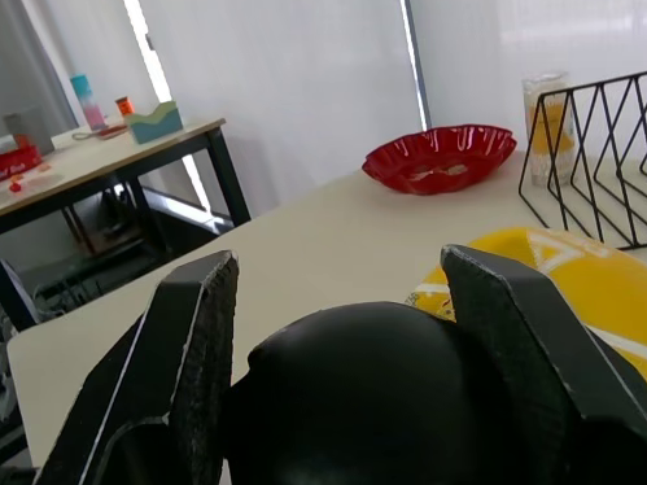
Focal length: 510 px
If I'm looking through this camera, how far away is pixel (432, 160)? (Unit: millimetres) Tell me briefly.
About 863 millimeters from the camera.
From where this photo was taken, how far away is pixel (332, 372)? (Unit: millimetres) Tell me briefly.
74 millimeters, roughly.
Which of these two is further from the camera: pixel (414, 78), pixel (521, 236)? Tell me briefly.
Probably pixel (414, 78).
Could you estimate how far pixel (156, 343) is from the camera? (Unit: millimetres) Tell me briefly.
Depth: 65 millimeters.
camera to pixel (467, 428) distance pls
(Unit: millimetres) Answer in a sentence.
Its depth is about 68 millimeters.
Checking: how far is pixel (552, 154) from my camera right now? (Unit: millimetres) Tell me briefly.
About 615 millimeters.
